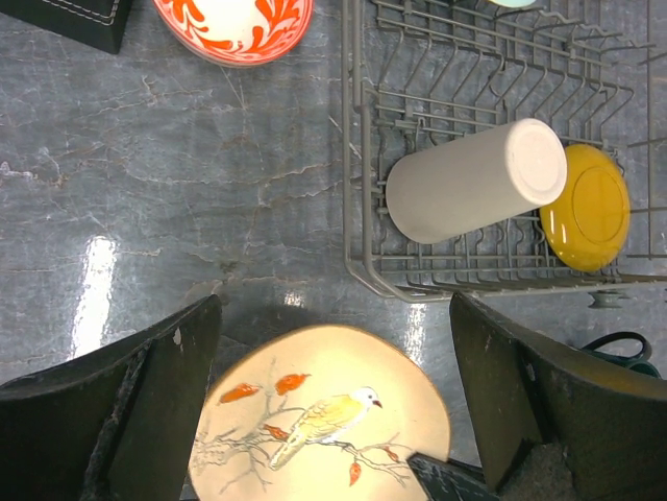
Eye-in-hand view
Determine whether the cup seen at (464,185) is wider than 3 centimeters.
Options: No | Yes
Yes
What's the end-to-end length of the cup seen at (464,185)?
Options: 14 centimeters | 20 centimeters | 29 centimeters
14 centimeters
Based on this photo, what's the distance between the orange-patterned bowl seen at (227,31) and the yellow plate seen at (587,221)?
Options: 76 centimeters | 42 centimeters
42 centimeters
